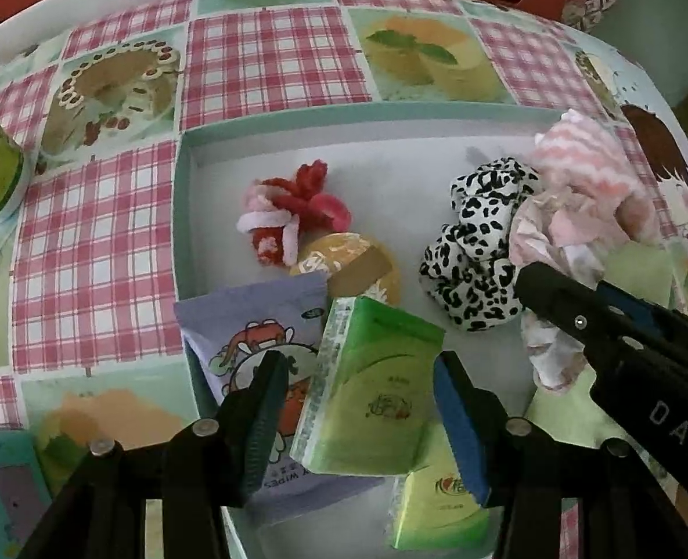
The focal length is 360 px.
Point <522, 255> has a depth from the camera of 135 millimeters.
In camera coordinates, point <504, 368> has a depth of 169 millimeters.
The estimated depth of point <246, 301> from the camera is 131 millimeters.
The z-distance from the camera to point <513, 300> is 147 millimeters.
The real-world distance between point <246, 301> and point <504, 368> is approximately 132 millimeters.
The vector from point <539, 406> to point <292, 20> has a length of 307 millimeters.
